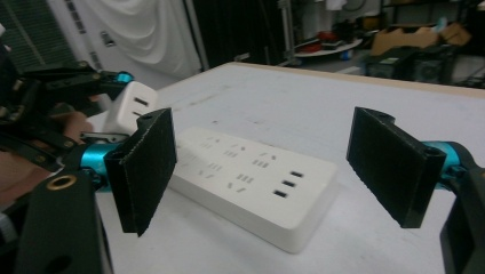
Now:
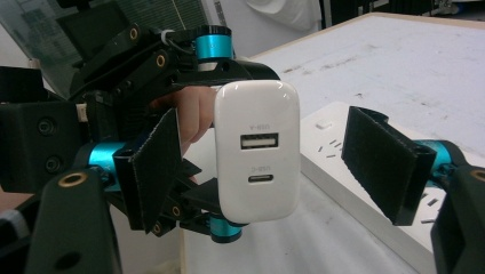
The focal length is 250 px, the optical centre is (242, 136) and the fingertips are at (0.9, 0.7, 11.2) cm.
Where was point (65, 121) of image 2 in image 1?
out of view
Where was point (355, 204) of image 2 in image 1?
[205, 197]
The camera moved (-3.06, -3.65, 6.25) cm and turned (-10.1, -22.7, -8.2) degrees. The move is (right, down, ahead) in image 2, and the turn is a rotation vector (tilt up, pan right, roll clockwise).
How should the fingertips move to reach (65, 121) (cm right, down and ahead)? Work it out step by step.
Match in image 1: out of view, so can't triangulate
Depth ≈ 12.1 cm
Right of the camera = (x − centre x) × depth / focal length = (65 − 242) × 12.1 / 250 = -8.6 cm
Down from the camera = (y − centre y) × depth / focal length = (121 − 136) × 12.1 / 250 = -0.7 cm
From the fingertips = (right, down, depth) − fingertips = (-8.6, -0.7, 12.1) − (0.9, 0.7, 11.2) = (-9.5, -1.4, 0.9) cm
Is that point where the fingertips would close? no
